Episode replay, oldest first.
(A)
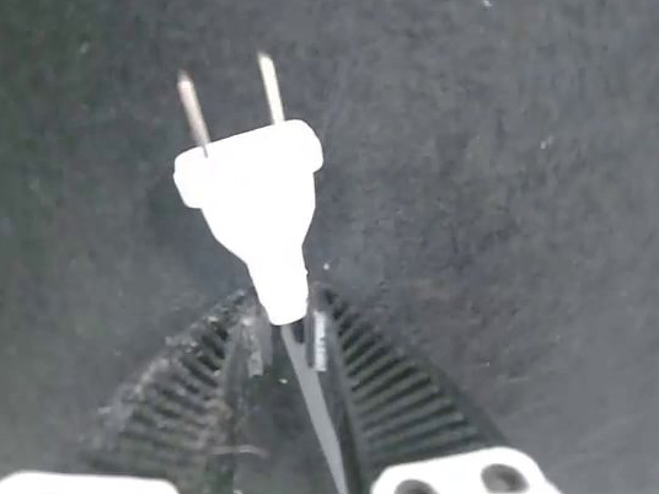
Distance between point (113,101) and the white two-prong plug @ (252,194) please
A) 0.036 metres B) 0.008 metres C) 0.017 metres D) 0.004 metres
A
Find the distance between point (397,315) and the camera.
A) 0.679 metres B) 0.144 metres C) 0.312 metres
B
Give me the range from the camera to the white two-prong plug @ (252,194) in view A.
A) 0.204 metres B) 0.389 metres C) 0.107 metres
C
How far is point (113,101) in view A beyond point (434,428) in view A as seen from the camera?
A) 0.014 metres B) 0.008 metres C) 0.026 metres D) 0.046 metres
C
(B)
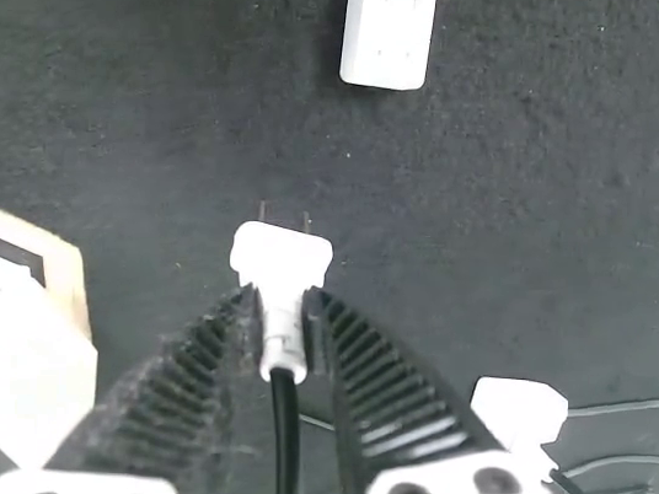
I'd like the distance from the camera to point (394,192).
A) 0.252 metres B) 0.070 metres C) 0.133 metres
A
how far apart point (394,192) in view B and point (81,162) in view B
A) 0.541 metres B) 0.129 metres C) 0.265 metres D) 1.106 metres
B
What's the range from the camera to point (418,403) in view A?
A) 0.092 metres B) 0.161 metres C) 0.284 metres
A
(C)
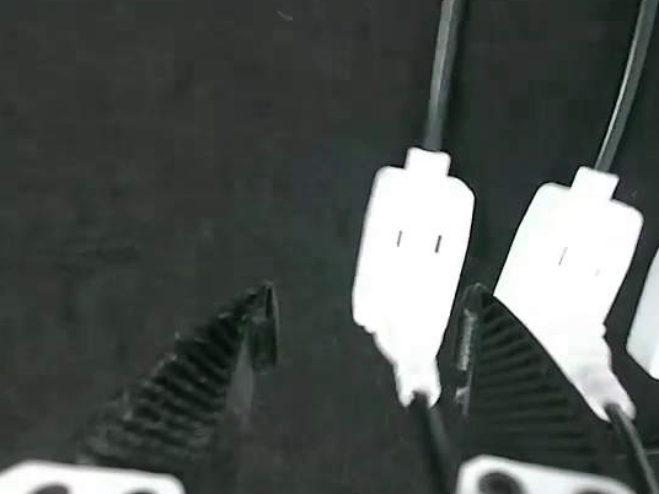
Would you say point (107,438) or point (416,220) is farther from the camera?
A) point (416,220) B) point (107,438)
A
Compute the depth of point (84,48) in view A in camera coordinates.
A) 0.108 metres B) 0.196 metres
A
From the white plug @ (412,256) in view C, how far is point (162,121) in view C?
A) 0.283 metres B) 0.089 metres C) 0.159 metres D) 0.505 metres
B
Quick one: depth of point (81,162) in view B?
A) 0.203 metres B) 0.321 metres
A
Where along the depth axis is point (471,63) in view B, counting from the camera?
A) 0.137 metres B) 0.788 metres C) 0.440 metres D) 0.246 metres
D
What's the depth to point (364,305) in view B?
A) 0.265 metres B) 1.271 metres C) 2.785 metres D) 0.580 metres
A
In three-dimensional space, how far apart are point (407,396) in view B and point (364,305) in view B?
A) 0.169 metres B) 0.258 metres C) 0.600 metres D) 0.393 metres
A
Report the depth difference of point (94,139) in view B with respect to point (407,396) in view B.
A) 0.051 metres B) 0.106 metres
B
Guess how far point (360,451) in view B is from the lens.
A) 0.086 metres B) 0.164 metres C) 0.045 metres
A
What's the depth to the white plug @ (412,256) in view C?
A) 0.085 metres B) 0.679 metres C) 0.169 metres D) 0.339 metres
C
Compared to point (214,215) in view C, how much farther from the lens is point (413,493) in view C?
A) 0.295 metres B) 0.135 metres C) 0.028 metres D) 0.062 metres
C
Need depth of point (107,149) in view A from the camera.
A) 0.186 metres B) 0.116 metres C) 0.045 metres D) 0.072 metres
B
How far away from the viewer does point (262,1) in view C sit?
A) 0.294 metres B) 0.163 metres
B
